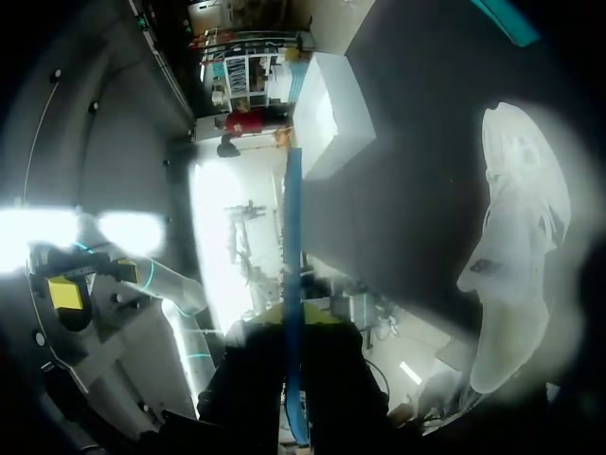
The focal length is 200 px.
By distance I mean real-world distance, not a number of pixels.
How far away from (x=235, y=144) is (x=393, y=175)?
481.1cm

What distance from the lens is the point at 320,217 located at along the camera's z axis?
944mm

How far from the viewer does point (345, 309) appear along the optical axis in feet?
6.194

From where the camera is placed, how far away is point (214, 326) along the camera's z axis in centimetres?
409.7

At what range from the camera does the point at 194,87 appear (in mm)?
3591

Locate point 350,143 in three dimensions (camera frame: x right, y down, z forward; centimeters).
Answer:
(12.9, -20.7, 43.7)

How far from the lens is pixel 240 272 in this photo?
4.946 feet

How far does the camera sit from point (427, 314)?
12.13 inches

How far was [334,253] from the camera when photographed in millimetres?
824

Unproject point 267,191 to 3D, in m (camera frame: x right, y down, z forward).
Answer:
(-0.685, -0.898, 4.518)

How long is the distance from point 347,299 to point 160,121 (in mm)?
4599

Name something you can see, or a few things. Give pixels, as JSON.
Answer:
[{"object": "white shoe", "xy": [516, 257]}, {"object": "insole", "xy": [292, 238]}]

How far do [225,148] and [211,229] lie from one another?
6.493 ft

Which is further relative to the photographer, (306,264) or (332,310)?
(306,264)

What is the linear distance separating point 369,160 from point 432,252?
0.271 metres

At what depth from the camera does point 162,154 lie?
3532mm

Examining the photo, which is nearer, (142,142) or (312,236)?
(312,236)

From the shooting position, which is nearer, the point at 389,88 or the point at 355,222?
the point at 389,88
